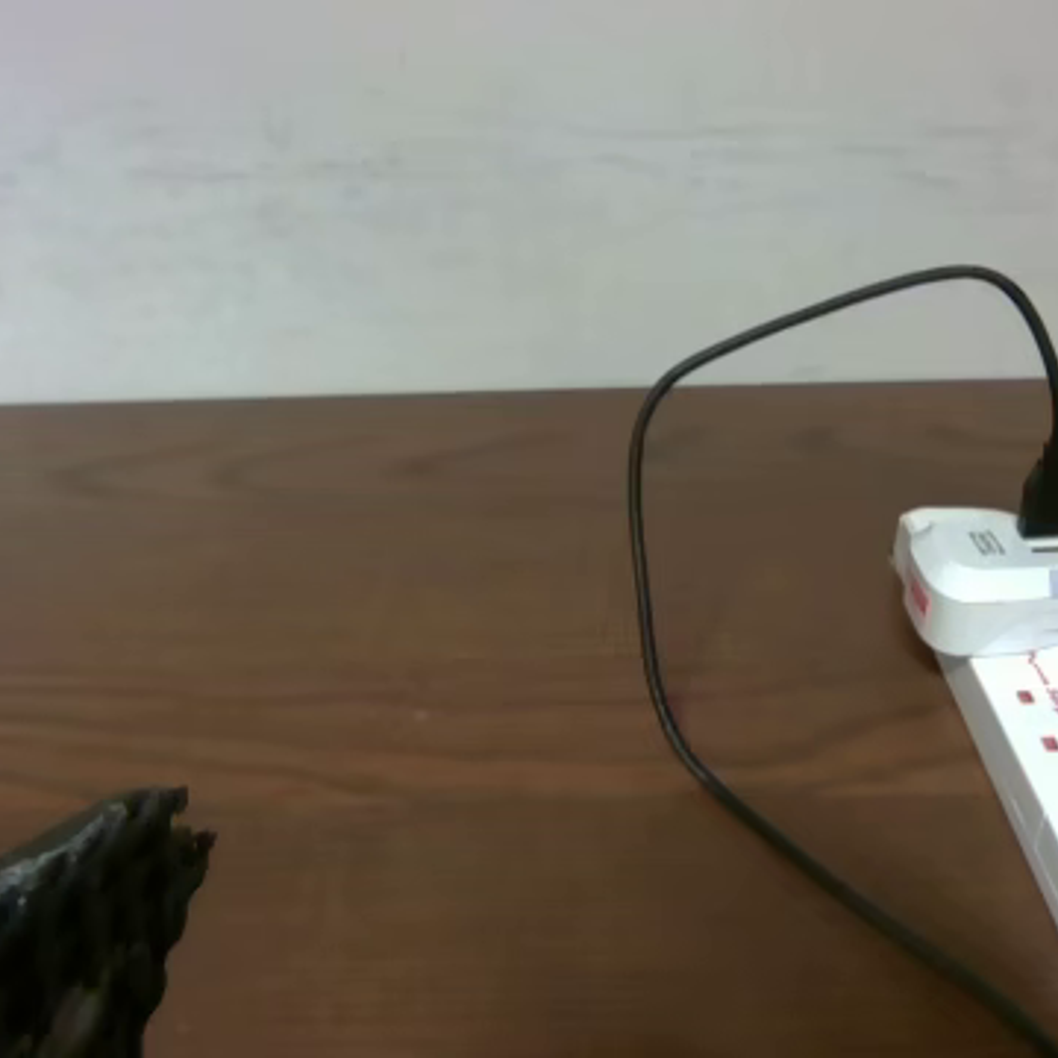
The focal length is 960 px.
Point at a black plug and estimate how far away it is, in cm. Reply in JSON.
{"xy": [1044, 512], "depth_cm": 34.0}
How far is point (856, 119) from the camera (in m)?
0.537
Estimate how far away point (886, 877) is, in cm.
28.5
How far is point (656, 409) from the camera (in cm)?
58.5
